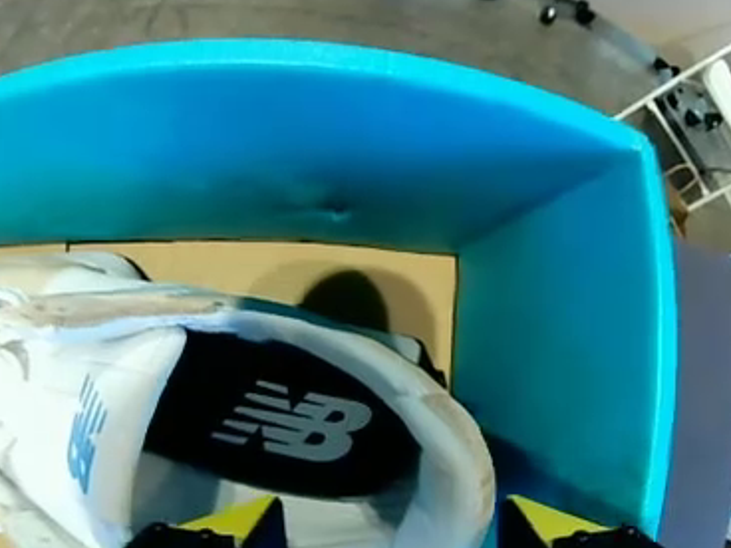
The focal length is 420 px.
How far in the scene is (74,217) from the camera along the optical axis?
0.15 m

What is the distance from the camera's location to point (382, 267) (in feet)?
0.69

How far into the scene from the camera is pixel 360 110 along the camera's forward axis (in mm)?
92

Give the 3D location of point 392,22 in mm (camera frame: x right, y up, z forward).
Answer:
(68, 819, 1174)

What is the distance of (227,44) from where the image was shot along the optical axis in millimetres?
74

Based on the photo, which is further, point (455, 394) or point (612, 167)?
point (455, 394)

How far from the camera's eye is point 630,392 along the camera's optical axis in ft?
0.28

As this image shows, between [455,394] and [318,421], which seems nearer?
[318,421]

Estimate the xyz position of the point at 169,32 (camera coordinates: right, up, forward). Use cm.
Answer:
(-61.3, 78.3, 105.4)

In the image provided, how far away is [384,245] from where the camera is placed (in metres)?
0.20

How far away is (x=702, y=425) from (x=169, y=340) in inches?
14.20

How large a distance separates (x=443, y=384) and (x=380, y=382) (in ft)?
0.35

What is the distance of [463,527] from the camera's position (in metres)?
0.08

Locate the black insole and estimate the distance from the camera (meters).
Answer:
(259, 421), 0.147 meters

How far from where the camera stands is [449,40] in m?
1.20

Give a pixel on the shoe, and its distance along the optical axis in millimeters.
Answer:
[72, 435], 83 millimeters

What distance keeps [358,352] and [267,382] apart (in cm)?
5.4

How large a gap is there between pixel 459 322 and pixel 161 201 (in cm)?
14.7

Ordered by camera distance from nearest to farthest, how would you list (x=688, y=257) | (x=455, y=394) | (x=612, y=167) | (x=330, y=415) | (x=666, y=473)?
(x=666, y=473) < (x=612, y=167) < (x=330, y=415) < (x=455, y=394) < (x=688, y=257)
